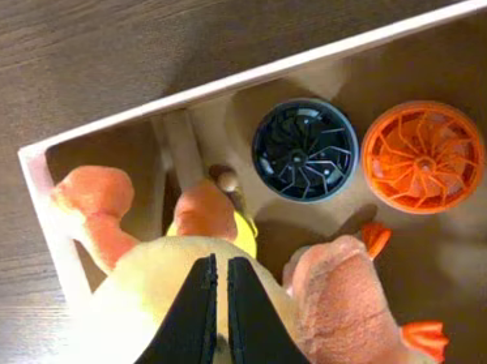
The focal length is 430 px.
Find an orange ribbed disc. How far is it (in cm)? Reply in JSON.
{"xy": [424, 155], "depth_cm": 18.6}
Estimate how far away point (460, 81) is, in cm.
20.1
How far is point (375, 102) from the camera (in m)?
0.215
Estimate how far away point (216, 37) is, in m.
0.240
